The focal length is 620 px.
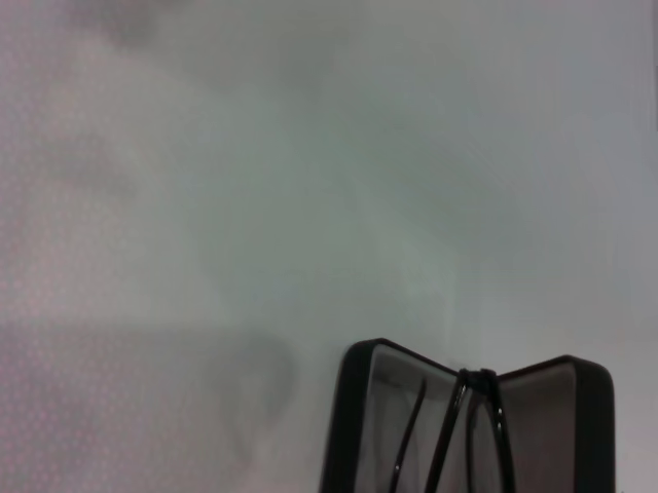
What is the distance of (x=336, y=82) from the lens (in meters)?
0.30

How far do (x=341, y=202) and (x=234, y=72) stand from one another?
0.243ft

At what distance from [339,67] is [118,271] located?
6.16 inches

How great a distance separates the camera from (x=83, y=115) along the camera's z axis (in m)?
0.20

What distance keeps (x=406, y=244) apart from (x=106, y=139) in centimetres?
15.3

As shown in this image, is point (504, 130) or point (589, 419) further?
point (504, 130)

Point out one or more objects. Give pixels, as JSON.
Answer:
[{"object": "open hard-shell case", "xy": [355, 412]}]

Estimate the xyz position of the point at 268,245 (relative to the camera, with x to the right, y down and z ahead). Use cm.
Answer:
(-2.7, -0.1, 25.2)

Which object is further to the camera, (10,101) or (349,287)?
(349,287)

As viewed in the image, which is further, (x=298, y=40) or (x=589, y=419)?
(x=298, y=40)

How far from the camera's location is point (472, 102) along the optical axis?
0.38 meters

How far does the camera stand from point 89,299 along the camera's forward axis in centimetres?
19.5

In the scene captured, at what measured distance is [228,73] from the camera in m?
0.25

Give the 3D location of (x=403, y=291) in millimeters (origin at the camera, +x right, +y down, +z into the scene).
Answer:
(32, 21, 298)

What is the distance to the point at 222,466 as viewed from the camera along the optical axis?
0.21m

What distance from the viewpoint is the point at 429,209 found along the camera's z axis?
1.071ft

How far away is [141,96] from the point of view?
0.729 feet

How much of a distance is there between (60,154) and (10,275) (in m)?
0.04
